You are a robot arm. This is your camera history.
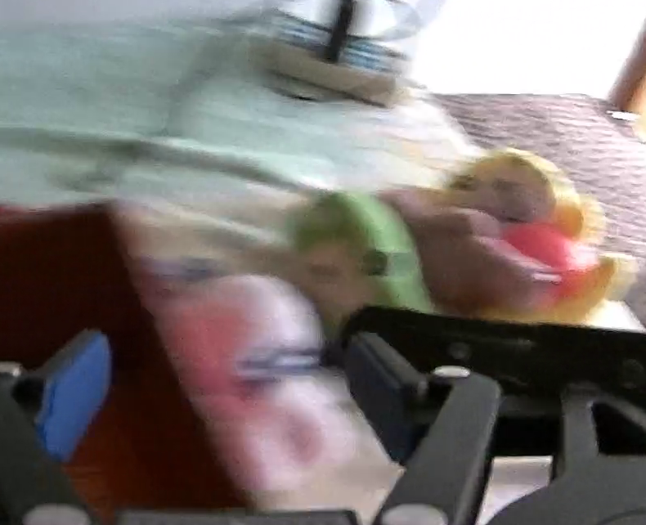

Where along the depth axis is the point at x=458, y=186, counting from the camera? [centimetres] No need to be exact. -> 49
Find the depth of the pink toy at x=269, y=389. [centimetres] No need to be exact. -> 32
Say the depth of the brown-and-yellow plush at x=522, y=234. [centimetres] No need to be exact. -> 45
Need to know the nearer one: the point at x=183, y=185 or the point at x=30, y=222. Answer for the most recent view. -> point at x=30, y=222
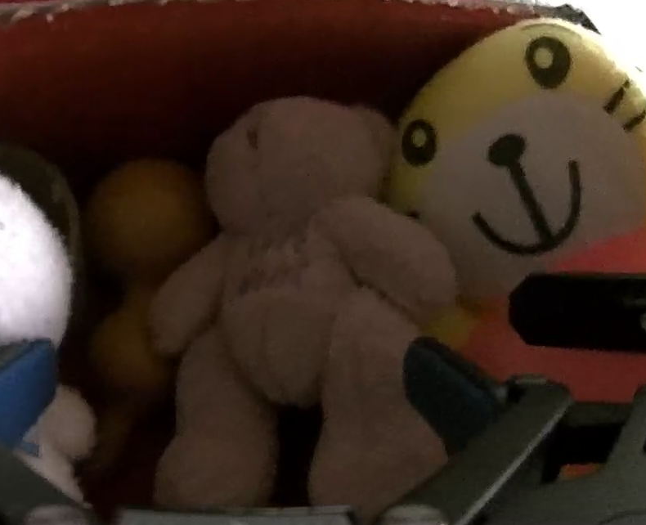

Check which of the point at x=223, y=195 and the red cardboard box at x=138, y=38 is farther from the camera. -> point at x=223, y=195
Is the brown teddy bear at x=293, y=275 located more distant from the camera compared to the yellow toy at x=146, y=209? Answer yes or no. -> no
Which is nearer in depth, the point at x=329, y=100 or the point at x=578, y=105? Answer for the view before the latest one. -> point at x=329, y=100
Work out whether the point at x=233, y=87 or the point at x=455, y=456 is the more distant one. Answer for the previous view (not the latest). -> point at x=233, y=87
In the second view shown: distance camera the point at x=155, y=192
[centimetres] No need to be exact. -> 21
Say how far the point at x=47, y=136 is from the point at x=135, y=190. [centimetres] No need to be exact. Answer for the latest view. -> 4
